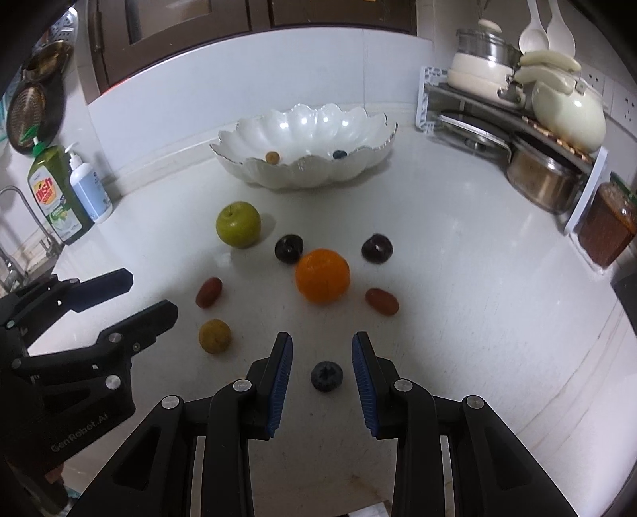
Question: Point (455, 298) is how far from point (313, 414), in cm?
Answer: 15.7 cm.

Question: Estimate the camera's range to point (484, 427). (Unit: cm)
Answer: 5.1 cm.

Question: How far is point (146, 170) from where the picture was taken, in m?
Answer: 0.395 m.

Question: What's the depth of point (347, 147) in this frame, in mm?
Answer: 385 mm.

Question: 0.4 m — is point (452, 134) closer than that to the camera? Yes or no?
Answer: No.

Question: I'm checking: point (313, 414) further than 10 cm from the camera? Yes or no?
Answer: Yes.

